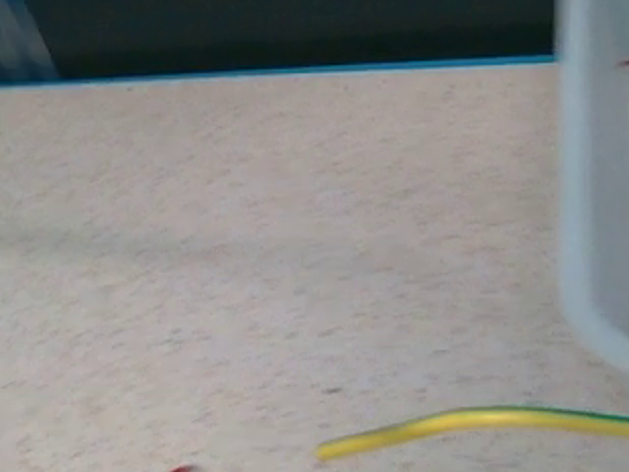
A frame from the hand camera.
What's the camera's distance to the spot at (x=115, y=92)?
It's 66.9 cm away.

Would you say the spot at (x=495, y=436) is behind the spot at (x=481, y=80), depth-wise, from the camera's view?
no

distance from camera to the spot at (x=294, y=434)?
Somewhere near 41.3 cm.

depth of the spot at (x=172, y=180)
It's 57.4 cm away.

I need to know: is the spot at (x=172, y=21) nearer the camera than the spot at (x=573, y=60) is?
no

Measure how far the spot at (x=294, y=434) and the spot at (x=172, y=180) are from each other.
I'd say 23.5 cm.

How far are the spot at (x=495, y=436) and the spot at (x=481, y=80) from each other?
Looks like 28.3 cm.

